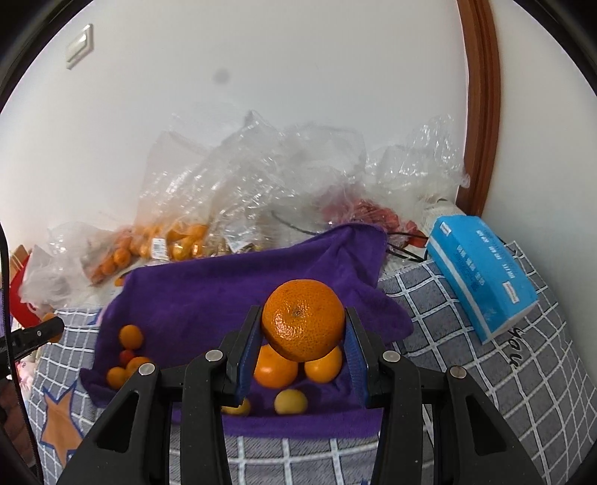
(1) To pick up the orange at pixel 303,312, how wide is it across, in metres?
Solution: Close to 0.039 m.
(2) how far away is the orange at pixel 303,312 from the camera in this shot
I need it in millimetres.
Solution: Estimated at 101 mm.
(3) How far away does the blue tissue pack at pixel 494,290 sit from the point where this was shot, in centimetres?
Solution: Looks like 16.6 cm.
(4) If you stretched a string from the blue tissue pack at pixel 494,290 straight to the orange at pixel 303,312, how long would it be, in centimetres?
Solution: Best guess: 20.0 cm.
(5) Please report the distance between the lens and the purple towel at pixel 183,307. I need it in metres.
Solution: The depth is 0.275 m.
